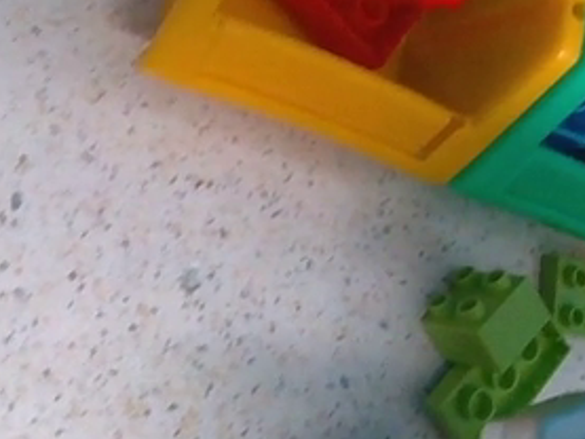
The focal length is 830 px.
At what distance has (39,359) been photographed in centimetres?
25.1

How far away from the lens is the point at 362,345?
1.028 ft

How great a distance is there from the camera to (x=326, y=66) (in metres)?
0.251

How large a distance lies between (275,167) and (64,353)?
0.096 metres

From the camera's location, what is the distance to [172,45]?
0.760ft

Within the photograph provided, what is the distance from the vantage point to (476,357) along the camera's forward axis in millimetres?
314

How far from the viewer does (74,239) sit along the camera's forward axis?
256 mm

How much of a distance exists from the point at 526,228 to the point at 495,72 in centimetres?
10.2

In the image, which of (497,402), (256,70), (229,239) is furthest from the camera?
(497,402)

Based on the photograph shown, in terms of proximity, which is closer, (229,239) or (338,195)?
(229,239)

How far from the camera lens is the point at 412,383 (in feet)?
1.069

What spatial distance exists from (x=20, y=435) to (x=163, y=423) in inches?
1.83

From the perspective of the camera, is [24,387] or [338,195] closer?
[24,387]

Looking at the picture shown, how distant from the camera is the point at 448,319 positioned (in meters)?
0.316

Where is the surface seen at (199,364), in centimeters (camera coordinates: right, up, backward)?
(-3.1, -4.7, -27.9)

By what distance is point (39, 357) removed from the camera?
251 mm

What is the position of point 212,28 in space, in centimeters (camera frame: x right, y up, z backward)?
(-2.3, 5.5, -23.0)

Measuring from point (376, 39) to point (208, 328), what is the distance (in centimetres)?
11.5

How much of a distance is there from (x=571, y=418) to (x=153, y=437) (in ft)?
0.423

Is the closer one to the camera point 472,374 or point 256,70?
point 256,70

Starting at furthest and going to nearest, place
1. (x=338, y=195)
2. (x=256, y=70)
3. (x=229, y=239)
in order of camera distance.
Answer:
1. (x=338, y=195)
2. (x=229, y=239)
3. (x=256, y=70)

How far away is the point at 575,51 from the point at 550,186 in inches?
2.42

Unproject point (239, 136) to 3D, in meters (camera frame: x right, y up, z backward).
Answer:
(-0.019, 0.029, -0.286)
